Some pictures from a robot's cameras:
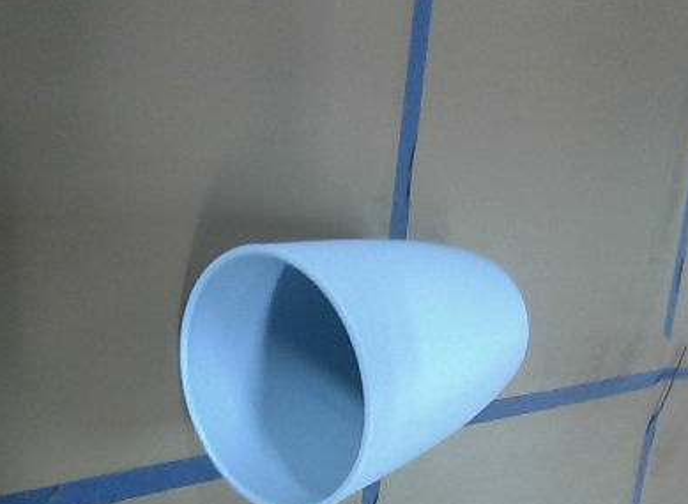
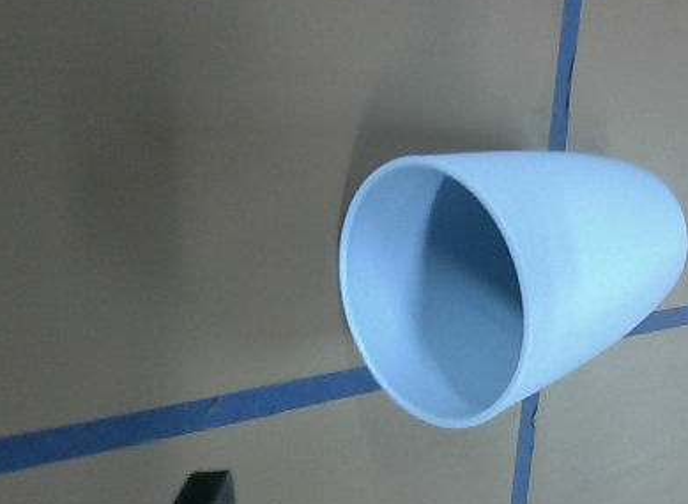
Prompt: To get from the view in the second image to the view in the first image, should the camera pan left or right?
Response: right

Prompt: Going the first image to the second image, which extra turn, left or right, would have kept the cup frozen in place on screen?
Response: right

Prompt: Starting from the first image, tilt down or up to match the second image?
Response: down

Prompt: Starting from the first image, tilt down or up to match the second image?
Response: down

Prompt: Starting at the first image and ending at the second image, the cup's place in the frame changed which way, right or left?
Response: right

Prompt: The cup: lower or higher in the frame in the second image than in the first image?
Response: higher

